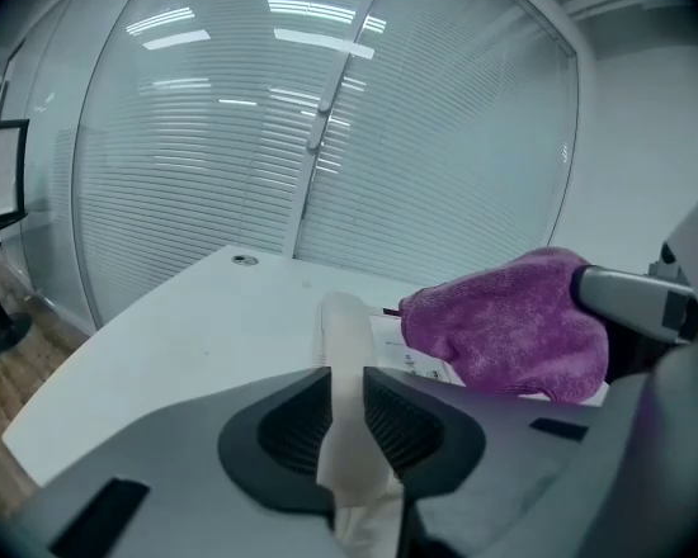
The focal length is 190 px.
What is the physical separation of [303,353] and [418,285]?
53.2 centimetres

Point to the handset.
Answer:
(349, 369)

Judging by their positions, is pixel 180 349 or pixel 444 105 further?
pixel 444 105

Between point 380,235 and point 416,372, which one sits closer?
point 416,372

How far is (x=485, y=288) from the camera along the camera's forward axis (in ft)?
0.37

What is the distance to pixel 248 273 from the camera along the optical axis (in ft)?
1.32

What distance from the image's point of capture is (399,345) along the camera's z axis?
221mm

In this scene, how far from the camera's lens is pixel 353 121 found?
44.6 cm

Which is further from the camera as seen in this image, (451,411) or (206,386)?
(206,386)

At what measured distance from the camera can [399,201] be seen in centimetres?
55.5

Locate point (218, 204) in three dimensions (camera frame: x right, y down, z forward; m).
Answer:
(-0.386, -0.218, 0.484)

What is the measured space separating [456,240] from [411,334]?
61.9 cm

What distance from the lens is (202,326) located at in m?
0.22

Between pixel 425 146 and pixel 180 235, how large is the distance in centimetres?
82.5

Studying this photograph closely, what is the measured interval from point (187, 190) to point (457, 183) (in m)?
0.86

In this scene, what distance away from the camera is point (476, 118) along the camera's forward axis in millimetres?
454

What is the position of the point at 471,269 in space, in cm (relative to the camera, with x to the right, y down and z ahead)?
(48.6, -3.6, 68.2)

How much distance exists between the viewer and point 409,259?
0.64 meters
